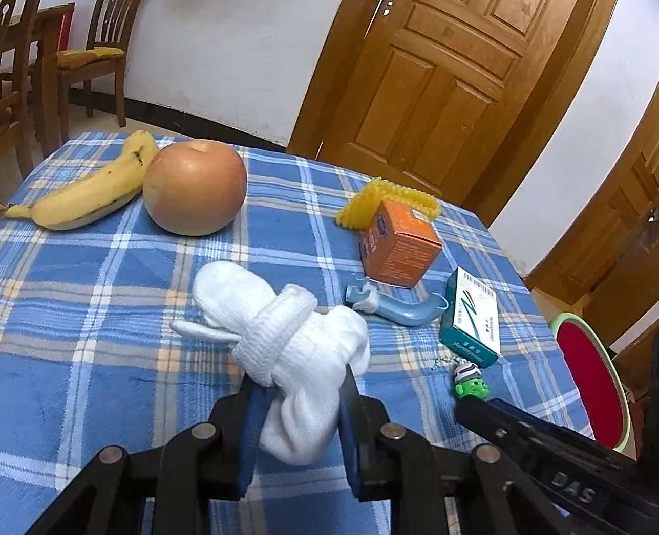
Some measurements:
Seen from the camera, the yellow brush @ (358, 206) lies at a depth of 10.2 inches.
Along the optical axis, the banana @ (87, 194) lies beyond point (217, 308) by 2.2 inches.
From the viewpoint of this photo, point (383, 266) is 9.3 inches away.
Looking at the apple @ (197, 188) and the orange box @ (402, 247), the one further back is the orange box.
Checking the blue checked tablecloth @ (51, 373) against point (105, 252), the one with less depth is the blue checked tablecloth @ (51, 373).
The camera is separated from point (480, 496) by 2.0 inches.
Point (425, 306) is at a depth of 8.6 inches.
